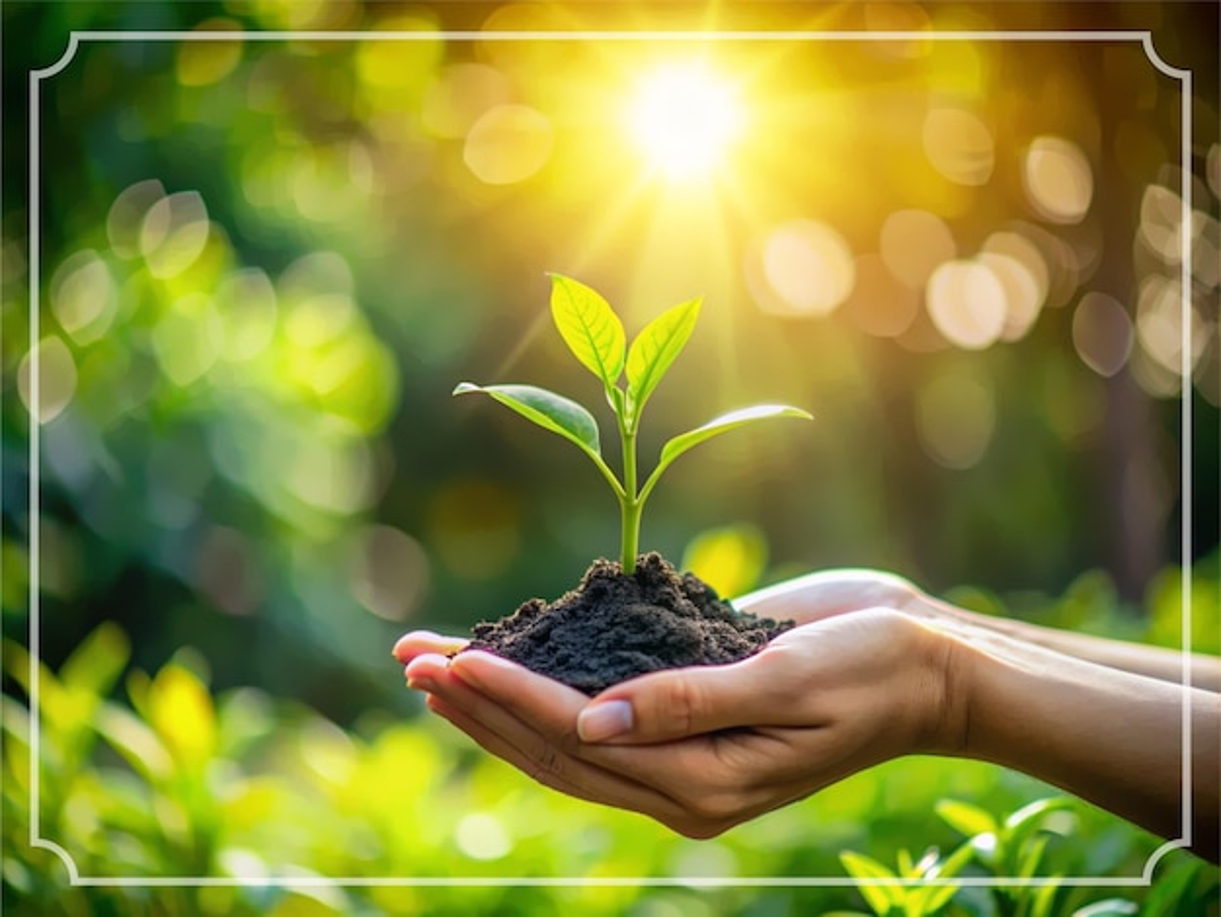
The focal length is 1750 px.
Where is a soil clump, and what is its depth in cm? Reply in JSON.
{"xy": [625, 627], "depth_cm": 53.7}
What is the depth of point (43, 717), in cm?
71.9
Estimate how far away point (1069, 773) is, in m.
0.567
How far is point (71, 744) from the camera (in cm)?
70.0
